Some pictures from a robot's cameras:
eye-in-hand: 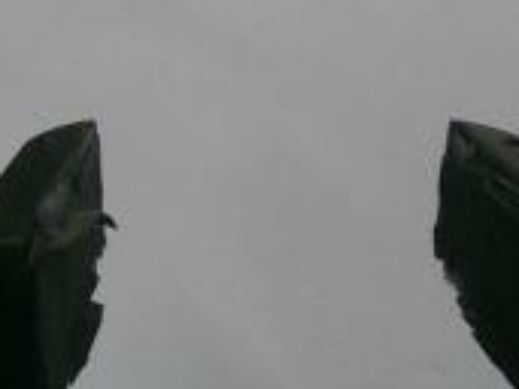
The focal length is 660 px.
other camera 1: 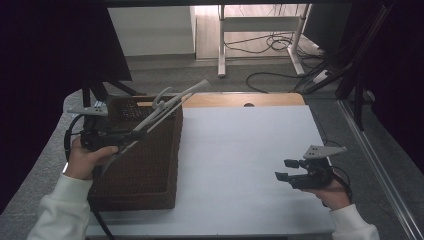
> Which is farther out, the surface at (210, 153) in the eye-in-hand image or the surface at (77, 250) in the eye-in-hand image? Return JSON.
{"result": "surface at (210, 153) in the eye-in-hand image"}
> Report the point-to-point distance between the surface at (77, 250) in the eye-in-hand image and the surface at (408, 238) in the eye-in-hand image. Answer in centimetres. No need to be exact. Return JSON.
{"result_cm": 15}
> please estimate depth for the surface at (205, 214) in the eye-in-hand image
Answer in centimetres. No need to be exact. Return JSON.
{"result_cm": 23}
